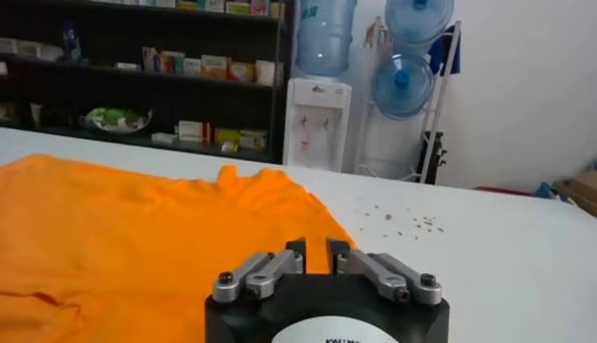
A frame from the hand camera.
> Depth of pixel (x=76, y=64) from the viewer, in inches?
63.8 in
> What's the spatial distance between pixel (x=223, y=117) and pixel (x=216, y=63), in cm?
32.3 cm
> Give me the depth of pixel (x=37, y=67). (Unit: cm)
187.4 cm
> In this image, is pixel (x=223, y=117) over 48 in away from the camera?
yes
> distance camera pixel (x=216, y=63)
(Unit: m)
1.669 m
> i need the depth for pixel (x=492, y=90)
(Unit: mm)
1674 mm
